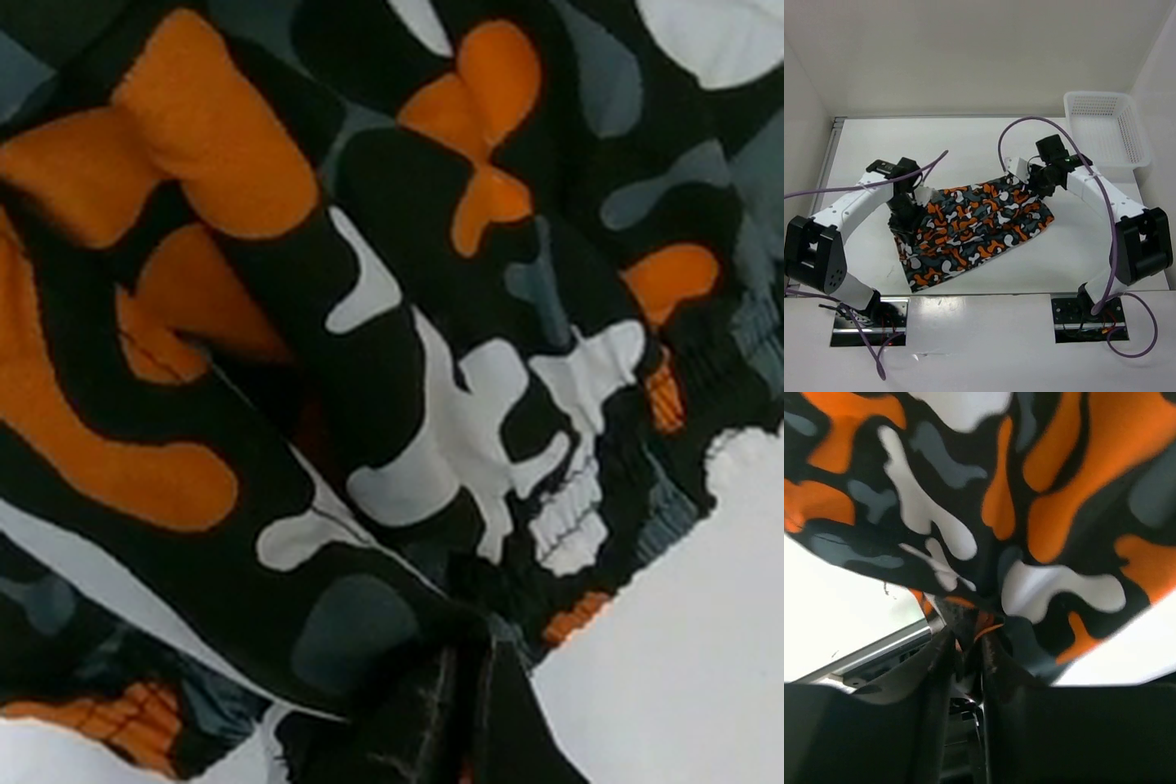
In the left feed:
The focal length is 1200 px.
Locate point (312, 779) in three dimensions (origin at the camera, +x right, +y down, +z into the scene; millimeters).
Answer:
(-7, 32, 95)

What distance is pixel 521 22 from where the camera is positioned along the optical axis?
198mm

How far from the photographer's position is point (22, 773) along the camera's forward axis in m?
0.258

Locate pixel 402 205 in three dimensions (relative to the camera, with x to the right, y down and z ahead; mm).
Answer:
(1, -29, 190)

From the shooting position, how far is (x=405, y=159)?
0.191 m

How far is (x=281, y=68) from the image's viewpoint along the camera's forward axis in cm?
18.8

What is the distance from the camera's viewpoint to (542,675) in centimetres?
27.4

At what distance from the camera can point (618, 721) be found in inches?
11.15

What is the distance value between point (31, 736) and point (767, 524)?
0.562ft

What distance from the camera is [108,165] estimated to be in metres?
0.179

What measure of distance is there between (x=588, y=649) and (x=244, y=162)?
14.7cm

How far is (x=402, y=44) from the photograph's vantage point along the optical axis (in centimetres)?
19.4

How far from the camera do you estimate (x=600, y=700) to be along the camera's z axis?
0.280m

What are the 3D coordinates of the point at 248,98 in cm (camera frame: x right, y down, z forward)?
(-2.2, -4.3, 18.5)

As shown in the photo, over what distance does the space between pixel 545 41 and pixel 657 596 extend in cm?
13.4
